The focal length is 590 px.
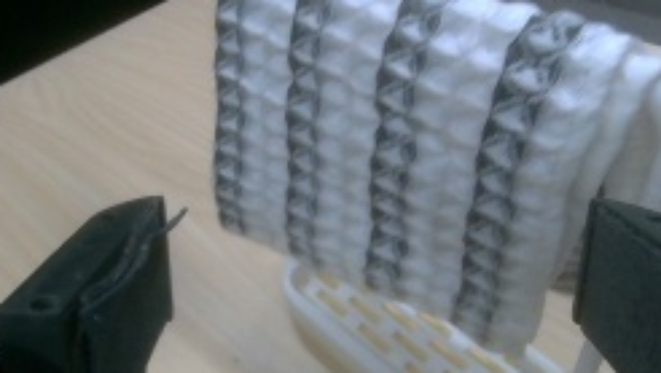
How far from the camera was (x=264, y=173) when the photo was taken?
21.9cm

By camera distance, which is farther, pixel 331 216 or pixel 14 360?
pixel 331 216

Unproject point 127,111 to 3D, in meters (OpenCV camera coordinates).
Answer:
(-0.168, -0.062, 0.481)

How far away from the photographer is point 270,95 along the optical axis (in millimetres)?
200

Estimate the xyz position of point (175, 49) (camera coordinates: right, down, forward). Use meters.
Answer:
(-0.145, -0.128, 0.545)

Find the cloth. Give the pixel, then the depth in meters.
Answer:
(423, 151), 0.172 meters

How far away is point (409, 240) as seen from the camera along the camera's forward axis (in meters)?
0.197

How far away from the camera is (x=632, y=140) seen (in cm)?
13.7

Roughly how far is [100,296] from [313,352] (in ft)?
0.807

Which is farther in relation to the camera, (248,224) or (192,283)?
(192,283)

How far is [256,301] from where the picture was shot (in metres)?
0.330

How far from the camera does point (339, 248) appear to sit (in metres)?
0.215

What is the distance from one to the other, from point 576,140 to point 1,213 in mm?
396

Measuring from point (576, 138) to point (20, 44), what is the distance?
3.864 ft

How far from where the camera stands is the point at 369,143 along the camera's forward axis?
18.4 cm

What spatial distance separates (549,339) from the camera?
296 mm

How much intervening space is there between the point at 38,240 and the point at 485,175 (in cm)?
32.7
